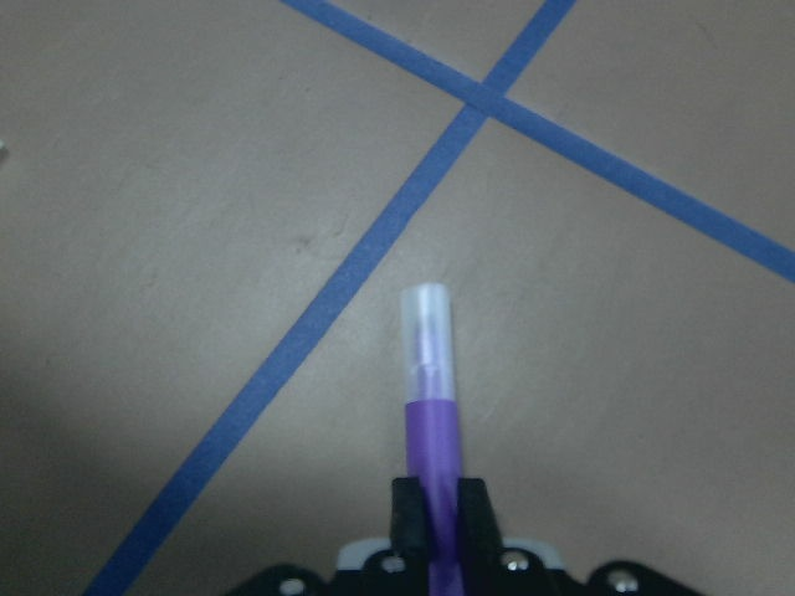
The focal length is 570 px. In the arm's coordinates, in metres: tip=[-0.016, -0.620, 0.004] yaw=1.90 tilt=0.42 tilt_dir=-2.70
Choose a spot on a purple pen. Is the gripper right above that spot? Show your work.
Purple pen: at (431, 410)
Spot straight below the gripper: (444, 505)
Error right in the picture: about -0.004 m
Error up in the picture: about 0.027 m
Picture right, in the arm's axes = (cos(yaw), sin(yaw)) = (cos(1.90), sin(1.90)) = (-0.323, 0.946)
Picture up, in the arm's axes = (-sin(yaw), cos(yaw)) = (-0.946, -0.323)
Move = error right * picture right + error up * picture up = -0.004 * (-0.323, 0.946) + 0.027 * (-0.946, -0.323) = (-0.024, -0.013) m
Target = tip + move = (-0.016, -0.620) + (-0.024, -0.013) = (-0.040, -0.633) m
Length of the move = sqrt((-0.024)^2 + (-0.013)^2) = 0.027 m
Lined up (within 0.02 m)? 0.027 >= 0.02, so no
